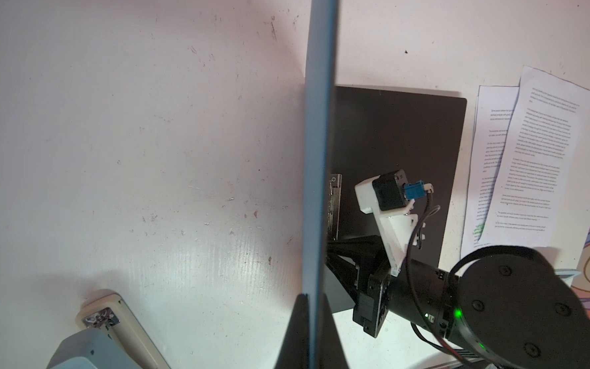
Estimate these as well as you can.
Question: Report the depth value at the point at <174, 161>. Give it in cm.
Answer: 24.6

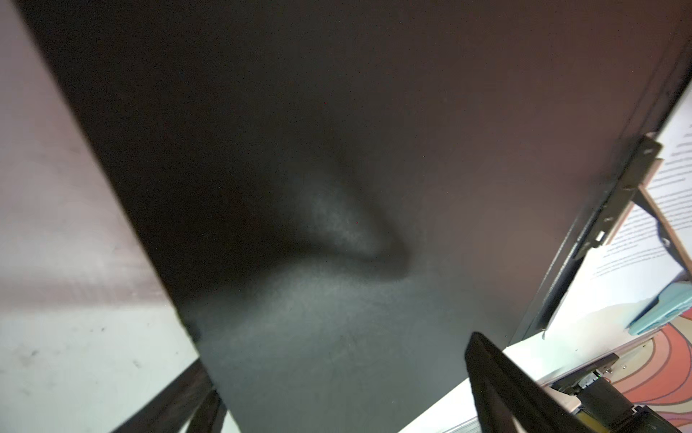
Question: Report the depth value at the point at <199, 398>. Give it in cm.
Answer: 7.2

